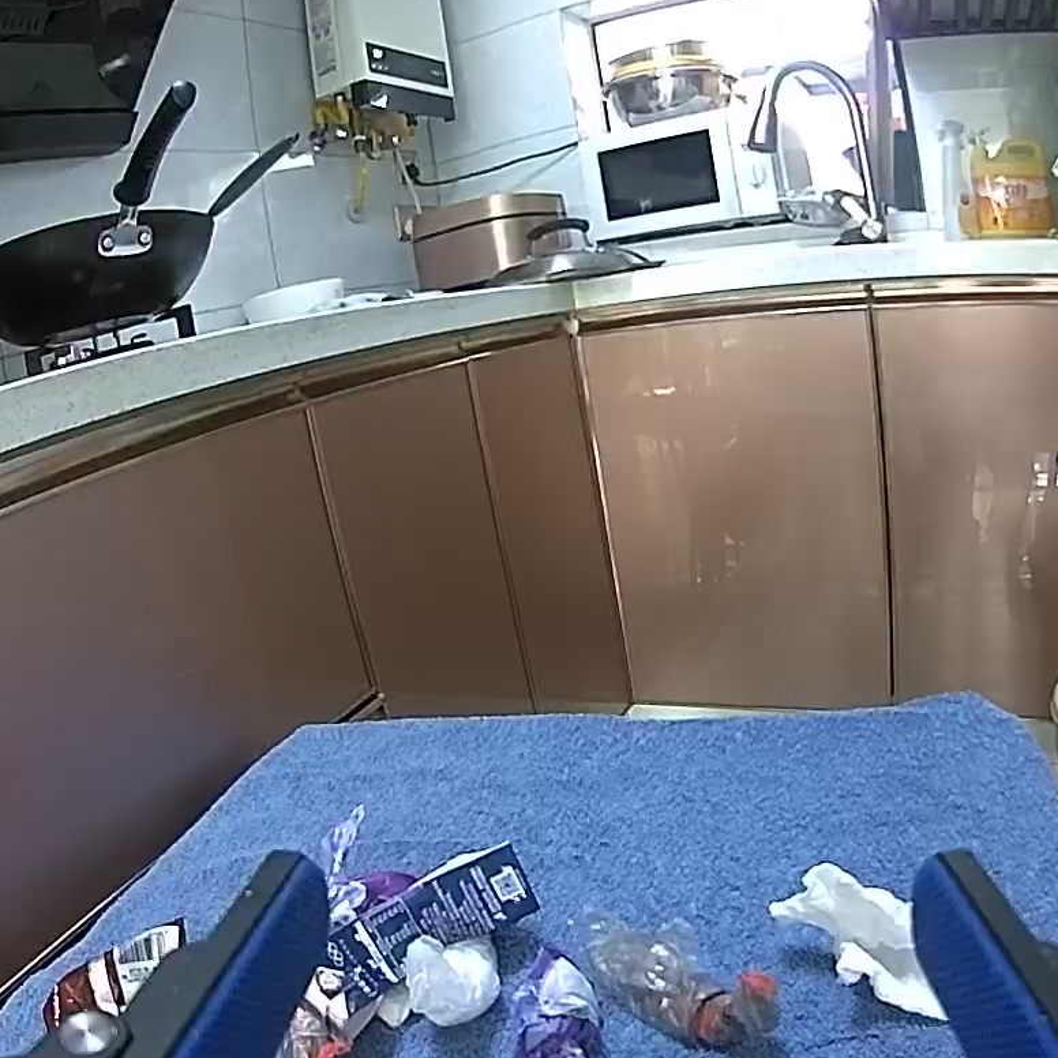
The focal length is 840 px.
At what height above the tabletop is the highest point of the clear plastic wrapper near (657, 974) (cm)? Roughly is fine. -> 4 centimetres
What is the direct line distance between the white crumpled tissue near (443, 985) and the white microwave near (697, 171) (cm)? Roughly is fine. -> 164 centimetres
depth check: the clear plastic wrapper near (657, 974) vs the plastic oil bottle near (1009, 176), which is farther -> the plastic oil bottle
